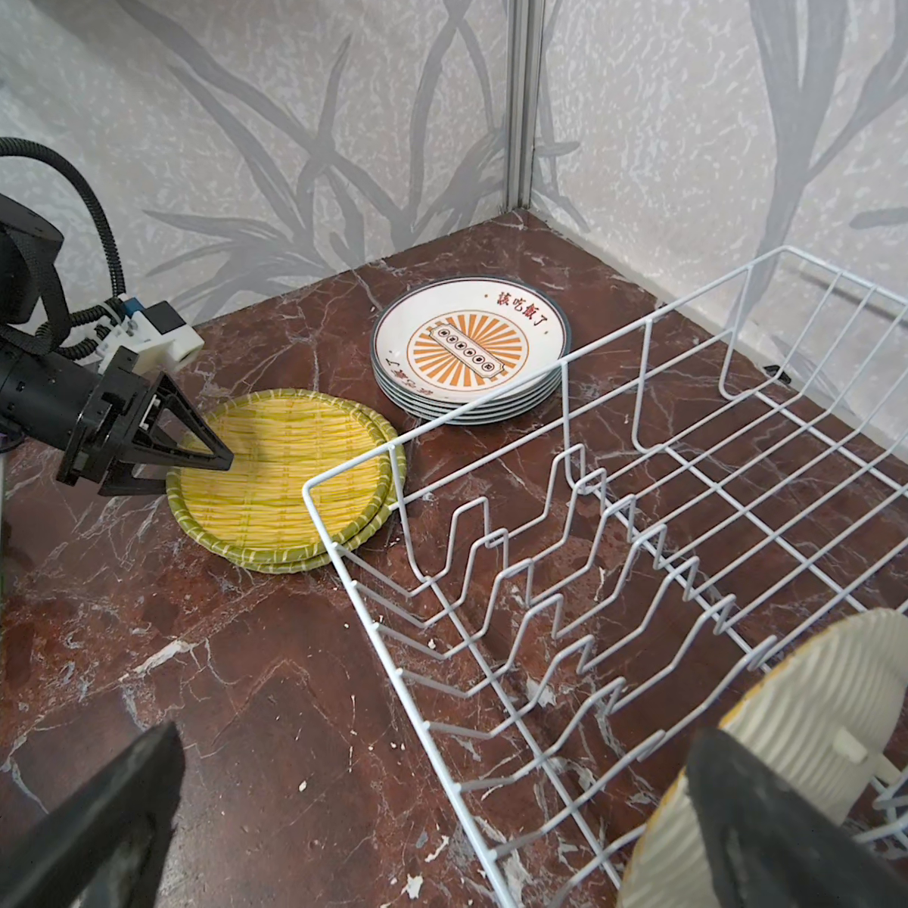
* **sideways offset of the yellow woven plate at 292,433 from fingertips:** left by 5 inches
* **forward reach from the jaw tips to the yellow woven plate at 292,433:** 14 inches
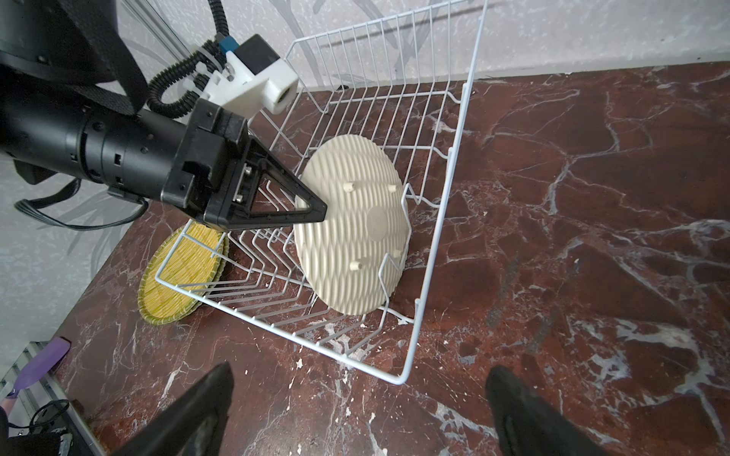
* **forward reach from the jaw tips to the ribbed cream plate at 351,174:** 7 inches
